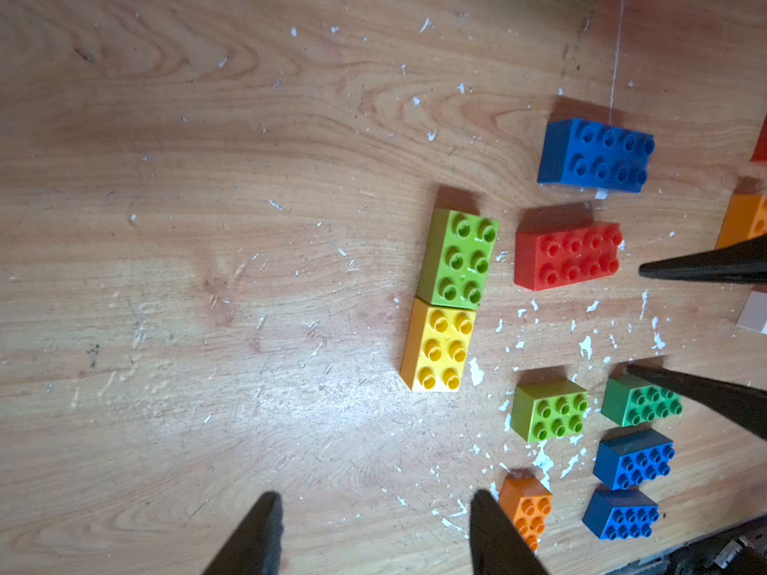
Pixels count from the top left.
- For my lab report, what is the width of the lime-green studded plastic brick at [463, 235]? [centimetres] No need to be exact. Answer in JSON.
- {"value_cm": 4}
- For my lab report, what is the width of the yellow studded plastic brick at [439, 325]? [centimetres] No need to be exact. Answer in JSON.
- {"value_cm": 4}
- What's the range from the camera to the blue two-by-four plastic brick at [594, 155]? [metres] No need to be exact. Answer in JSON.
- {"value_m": 0.21}
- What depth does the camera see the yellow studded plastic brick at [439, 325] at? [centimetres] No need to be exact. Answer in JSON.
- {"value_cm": 20}
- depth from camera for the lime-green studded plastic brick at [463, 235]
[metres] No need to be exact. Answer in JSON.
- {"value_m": 0.19}
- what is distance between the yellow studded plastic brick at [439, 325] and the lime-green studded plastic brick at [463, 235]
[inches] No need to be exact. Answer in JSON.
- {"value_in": 2}
